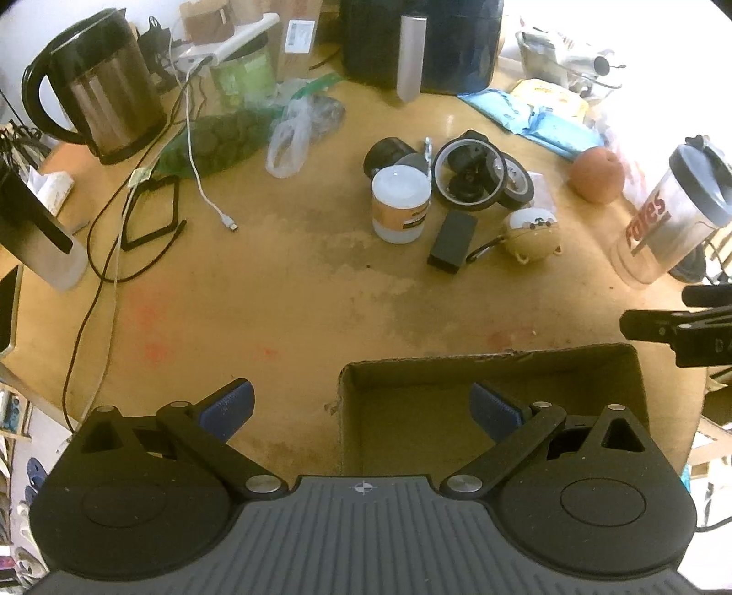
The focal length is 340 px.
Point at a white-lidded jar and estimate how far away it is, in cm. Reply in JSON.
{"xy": [400, 189], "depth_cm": 29.1}
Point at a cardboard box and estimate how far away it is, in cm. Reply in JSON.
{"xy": [293, 35], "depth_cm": 38.9}
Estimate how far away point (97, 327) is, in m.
0.302
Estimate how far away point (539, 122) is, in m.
0.392
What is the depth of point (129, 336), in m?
0.298
